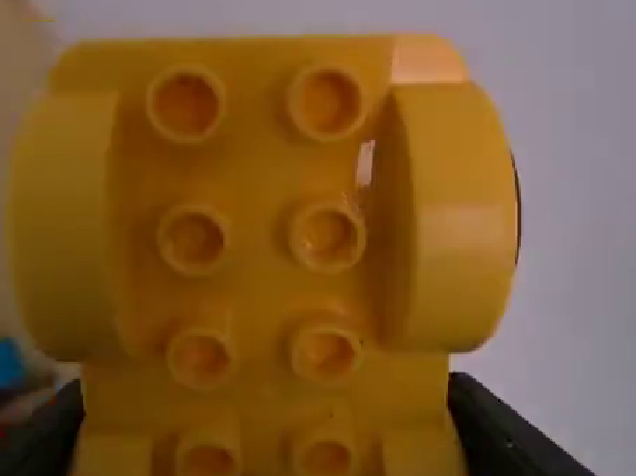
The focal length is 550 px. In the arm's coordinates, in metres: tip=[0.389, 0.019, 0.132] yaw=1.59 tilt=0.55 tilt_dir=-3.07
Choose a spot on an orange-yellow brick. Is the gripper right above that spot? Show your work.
Orange-yellow brick: at (261, 303)
Going straight down, the gripper lands at: (271, 406)
Error right in the picture ≈ -0.001 m
Error up in the picture ≈ 0.020 m
Picture right, in the arm's axes = (cos(yaw), sin(yaw)) = (cos(1.59), sin(1.59)) = (-0.019, 1.000)
Picture up, in the arm's axes = (-sin(yaw), cos(yaw)) = (-1.000, -0.019)
Move = error right × picture right + error up × picture up = -0.001 × (-0.019, 1.000) + 0.020 × (-1.000, -0.019) = (-0.020, -0.001) m
Goal = tip + move = (0.389, 0.019) + (-0.020, -0.001) = (0.369, 0.018) m
Length of the move = √((-0.020)² + (-0.001)²) = 0.02002 m
Lined up (within 0.02 m)? 0.02002 ≥ 0.02, so no
